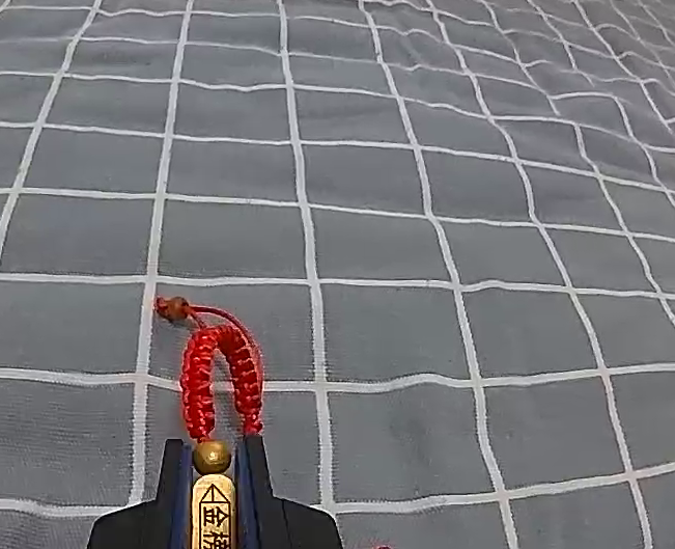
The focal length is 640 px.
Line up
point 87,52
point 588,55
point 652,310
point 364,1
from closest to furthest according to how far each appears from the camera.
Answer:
point 652,310, point 87,52, point 364,1, point 588,55

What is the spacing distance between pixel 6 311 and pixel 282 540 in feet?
0.40

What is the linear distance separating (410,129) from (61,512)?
20.9 cm

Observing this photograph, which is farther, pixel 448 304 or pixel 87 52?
pixel 87 52

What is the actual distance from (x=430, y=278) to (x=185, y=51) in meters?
0.16

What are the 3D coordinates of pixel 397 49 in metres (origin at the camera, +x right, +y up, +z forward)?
(0.035, 0.119, 0.325)

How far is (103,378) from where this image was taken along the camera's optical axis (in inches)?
6.23

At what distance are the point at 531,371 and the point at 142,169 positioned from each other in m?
0.15

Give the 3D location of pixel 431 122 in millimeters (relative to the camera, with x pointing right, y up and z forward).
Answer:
(44, 68, 281)

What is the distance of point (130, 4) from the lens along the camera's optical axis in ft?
0.99

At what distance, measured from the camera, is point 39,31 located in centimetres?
27.0

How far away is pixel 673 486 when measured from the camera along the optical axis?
7.05 inches

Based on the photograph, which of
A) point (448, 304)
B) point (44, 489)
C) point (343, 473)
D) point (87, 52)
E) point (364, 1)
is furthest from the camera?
point (364, 1)

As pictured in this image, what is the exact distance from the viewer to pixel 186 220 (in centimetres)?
20.5

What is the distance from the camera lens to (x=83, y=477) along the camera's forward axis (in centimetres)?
13.9

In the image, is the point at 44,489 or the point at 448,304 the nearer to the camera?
the point at 44,489

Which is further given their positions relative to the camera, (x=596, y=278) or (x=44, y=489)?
(x=596, y=278)

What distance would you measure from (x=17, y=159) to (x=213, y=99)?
0.09 m

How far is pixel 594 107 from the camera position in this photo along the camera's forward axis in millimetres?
344

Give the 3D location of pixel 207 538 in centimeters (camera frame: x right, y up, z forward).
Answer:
(-2.0, -4.3, 9.6)

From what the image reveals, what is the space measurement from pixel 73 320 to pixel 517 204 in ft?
0.59

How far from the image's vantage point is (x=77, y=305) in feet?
0.56

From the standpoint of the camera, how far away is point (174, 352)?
0.17 m
